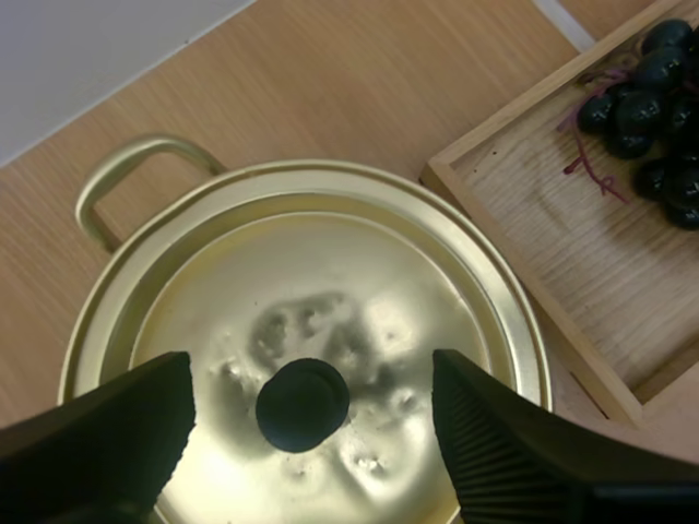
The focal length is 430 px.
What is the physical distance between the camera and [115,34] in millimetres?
253

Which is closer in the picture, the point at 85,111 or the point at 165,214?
the point at 165,214

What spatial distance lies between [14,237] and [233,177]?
16.5 cm

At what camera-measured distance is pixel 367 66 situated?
0.249 metres

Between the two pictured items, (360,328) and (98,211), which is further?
(98,211)

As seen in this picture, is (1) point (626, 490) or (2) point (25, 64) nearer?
(1) point (626, 490)

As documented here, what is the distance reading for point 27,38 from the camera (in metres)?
0.254

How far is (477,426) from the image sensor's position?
0.274 ft

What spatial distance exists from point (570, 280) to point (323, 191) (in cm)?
14.1

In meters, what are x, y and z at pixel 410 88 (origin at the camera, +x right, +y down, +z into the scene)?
(0.031, -0.100, 0.247)

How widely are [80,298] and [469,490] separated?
0.737 ft

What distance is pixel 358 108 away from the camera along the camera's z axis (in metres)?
0.245

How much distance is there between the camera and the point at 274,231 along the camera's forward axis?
16.3cm

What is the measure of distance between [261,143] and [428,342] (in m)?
0.154

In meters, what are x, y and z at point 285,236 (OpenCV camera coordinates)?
(-0.027, -0.009, 0.162)

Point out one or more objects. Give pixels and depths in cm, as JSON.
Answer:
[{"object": "lid", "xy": [327, 295], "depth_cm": 15.4}]

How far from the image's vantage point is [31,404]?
0.219m

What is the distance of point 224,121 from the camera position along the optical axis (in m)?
0.244
